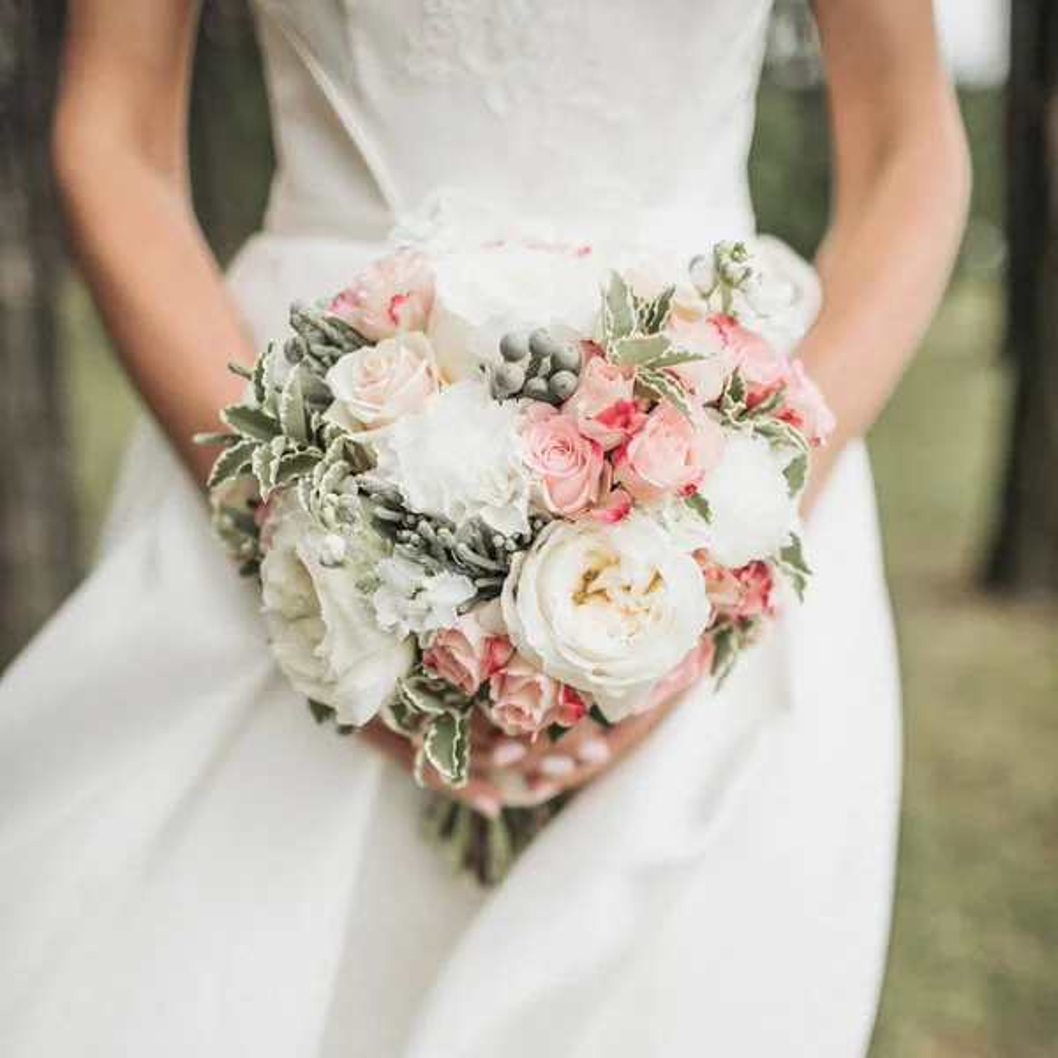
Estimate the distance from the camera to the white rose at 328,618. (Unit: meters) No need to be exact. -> The white rose at 328,618 lies at roughly 0.73 metres from the camera.
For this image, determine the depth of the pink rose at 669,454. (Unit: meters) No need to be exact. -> The camera is separated from the pink rose at 669,454 by 0.71 metres.
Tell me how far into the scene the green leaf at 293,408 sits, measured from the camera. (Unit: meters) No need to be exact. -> The range from the camera to the green leaf at 293,408 is 0.75 metres.
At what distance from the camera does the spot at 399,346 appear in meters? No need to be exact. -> From the lens, the spot at 399,346 is about 0.75 metres away.
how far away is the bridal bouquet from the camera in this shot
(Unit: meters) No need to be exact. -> The bridal bouquet sits 0.71 metres from the camera.
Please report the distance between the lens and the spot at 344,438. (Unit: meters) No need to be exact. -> The scene depth at the spot at 344,438 is 0.74 metres.
